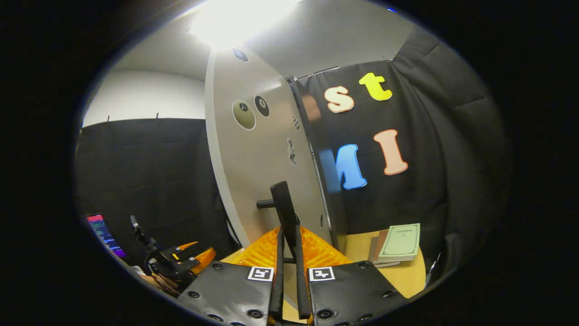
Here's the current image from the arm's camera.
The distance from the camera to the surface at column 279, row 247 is 0.092 m.
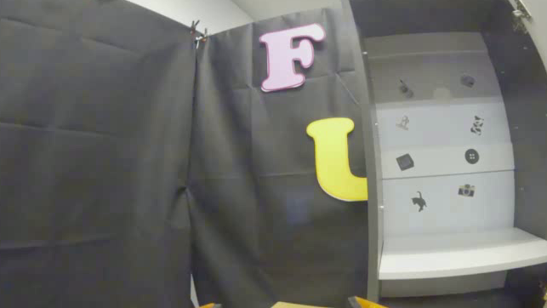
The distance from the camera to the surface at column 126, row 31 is 1.028 m.
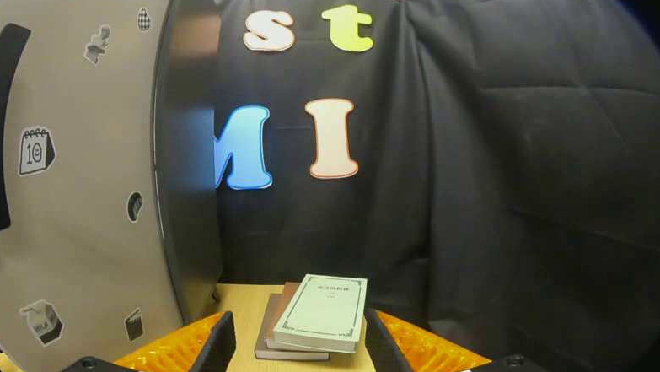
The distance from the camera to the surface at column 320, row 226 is 0.872 m.
